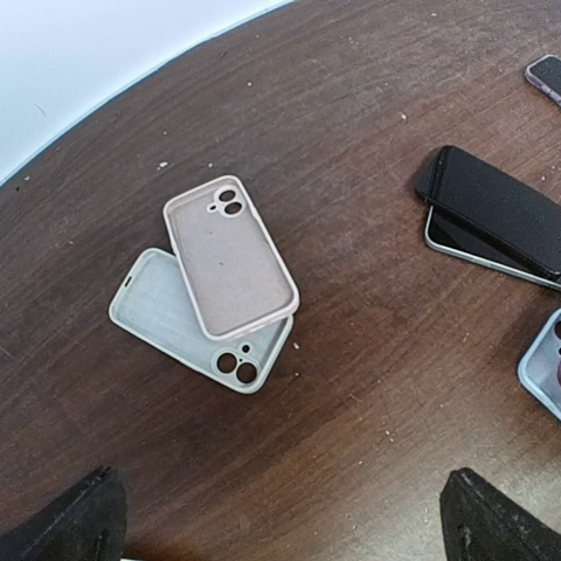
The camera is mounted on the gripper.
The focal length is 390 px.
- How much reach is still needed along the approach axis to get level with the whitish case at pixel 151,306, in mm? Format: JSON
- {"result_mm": 225}
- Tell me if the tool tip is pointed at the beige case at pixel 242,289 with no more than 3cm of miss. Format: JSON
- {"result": false}
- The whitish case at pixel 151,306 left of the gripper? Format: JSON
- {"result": true}
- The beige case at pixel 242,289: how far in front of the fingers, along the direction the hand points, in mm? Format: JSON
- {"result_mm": 211}
